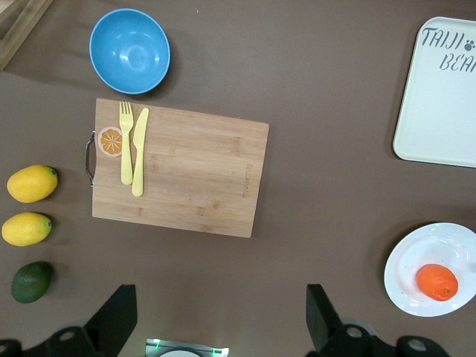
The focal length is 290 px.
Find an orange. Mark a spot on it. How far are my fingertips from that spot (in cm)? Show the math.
Where the fingertips would meet: pixel (222, 290), depth ≈ 16.4 cm
Orange: pixel (436, 282), depth ≈ 59.0 cm
Ahead = object depth - fingertip depth = 59.0 - 16.4 = 42.6 cm
Right of the fingertips ≈ 41.7 cm
Down from the fingertips ≈ 14.6 cm
Total distance = √(ahead² + right² + down²) = √(42.6² + 41.7² + 14.6²) = 61.4 cm
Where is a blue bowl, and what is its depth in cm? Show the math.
Pixel: (129, 48)
Opposite edges: (89, 51), (169, 51)
Apparent size = 169 - 89 = 80 px
Actual size ≈ 13.5 cm
Depth = focal length × actual size / apparent size = 290 × 13.5 / 80 = 48.9 cm
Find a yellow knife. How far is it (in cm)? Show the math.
Pixel: (139, 132)
Opposite edges: (136, 196), (141, 112)
Apparent size = √((141 - 136)² + (196 - 112)²) = 84 px
Actual size ≈ 16.5 cm
Depth = focal length × actual size / apparent size = 290 × 16.5 / 84 = 57.0 cm
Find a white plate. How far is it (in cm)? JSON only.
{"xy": [447, 245], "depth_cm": 63.0}
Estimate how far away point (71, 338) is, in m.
0.102
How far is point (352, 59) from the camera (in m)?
0.544
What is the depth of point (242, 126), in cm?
55.4
